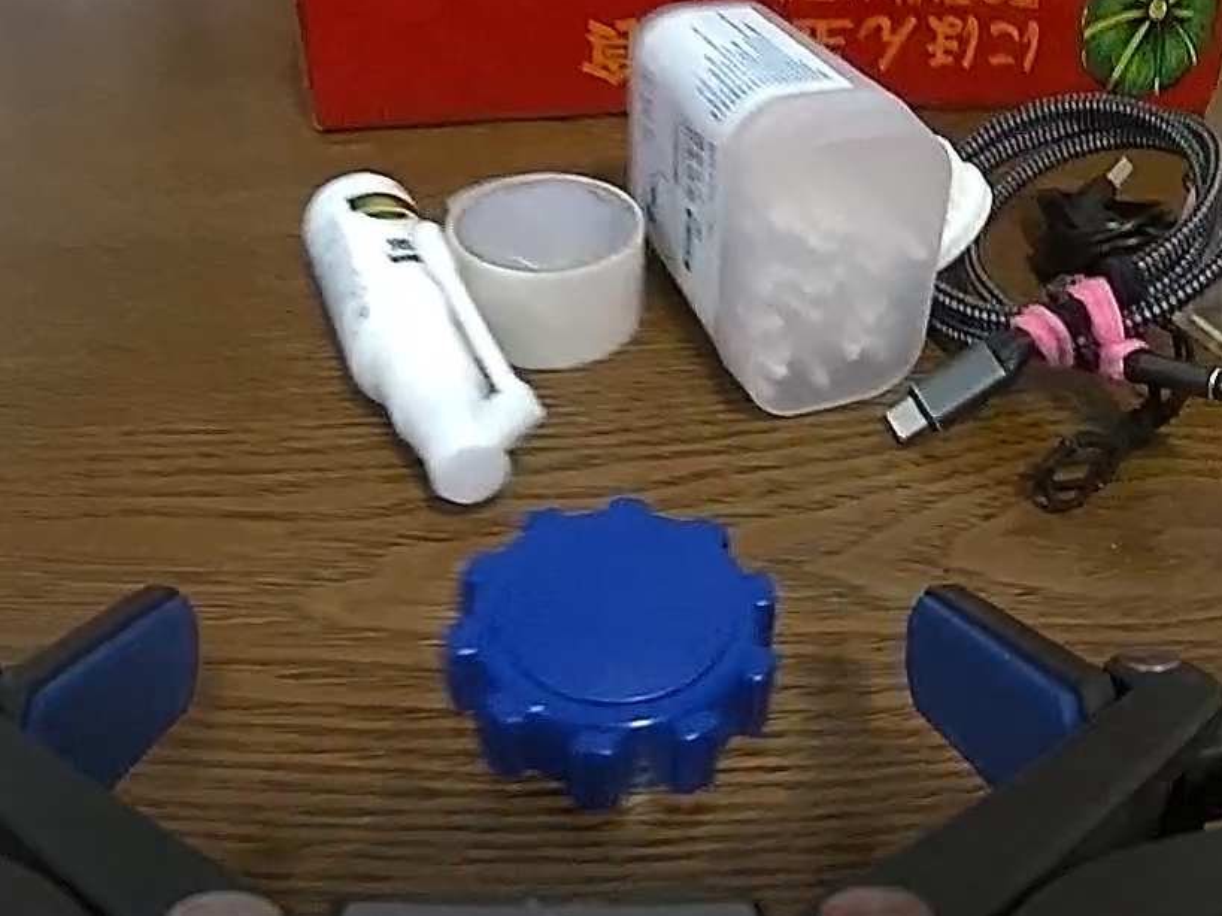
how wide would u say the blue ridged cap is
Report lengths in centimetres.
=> ~5.1 cm
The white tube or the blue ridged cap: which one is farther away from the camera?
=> The white tube
